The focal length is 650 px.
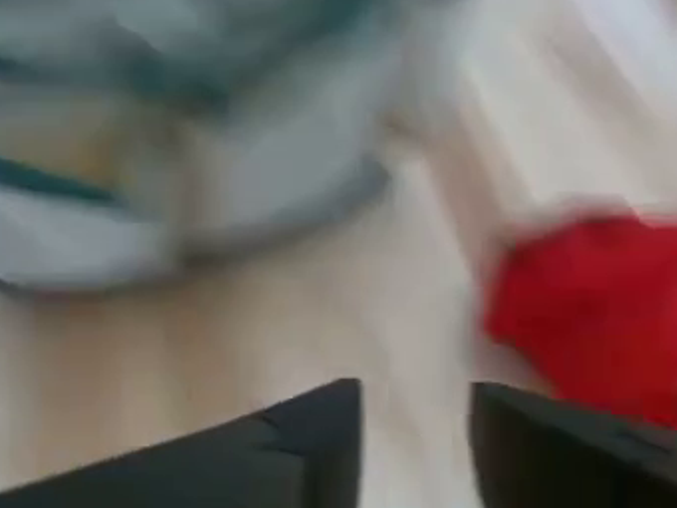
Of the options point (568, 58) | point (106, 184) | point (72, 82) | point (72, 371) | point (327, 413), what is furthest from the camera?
point (568, 58)

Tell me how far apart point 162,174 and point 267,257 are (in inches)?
3.39

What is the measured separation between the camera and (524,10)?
37.7 cm

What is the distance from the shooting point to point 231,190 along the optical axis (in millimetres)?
202

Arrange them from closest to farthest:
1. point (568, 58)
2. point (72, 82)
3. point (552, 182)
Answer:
1. point (72, 82)
2. point (552, 182)
3. point (568, 58)

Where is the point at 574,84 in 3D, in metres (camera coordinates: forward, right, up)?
(0.343, 0.125, 0.089)

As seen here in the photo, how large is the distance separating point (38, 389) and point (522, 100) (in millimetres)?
258

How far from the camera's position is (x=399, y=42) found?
0.195 metres

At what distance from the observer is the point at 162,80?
6.35 inches

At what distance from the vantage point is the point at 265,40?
0.168m

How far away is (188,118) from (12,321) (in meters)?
0.117

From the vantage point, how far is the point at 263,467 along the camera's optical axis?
0.196ft

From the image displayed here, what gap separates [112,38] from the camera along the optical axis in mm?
149

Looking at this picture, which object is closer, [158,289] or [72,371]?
[72,371]

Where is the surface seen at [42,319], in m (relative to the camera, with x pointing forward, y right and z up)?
(0.236, -0.107, -0.024)

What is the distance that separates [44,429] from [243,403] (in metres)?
0.065

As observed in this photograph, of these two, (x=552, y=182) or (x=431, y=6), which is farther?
(x=552, y=182)

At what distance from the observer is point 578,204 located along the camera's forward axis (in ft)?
0.964

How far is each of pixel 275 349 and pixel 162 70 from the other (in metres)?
0.112

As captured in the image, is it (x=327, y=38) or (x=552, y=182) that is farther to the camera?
(x=552, y=182)

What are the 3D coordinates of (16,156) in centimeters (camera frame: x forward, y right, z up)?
(16.2, -7.9, 2.4)

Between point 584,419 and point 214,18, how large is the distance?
12.6 centimetres

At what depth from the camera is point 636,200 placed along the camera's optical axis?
29.9 cm
